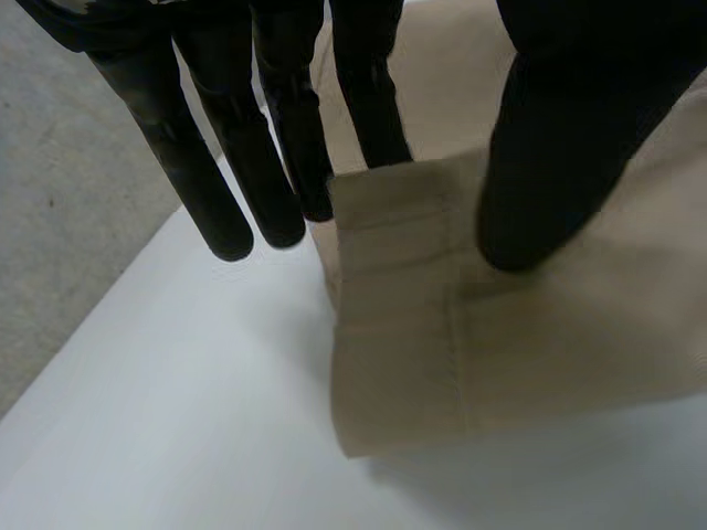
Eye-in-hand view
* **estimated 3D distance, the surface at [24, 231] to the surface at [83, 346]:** 13.6 centimeters
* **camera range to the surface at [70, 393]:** 36.1 centimeters
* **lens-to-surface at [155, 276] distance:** 40.7 centimeters
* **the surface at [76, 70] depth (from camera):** 44.5 centimeters
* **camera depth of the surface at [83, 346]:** 42.1 centimeters
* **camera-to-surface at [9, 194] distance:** 42.8 centimeters
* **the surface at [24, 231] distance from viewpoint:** 44.0 centimeters
